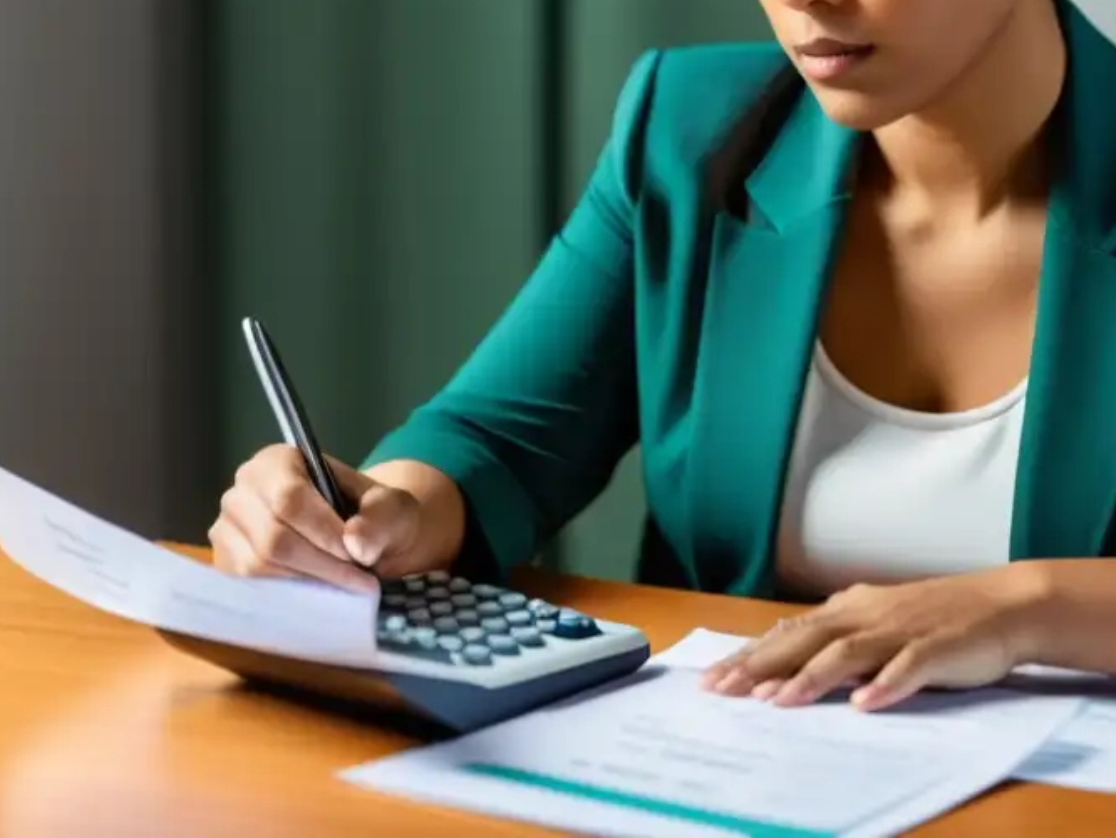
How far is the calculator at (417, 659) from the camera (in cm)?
112.3
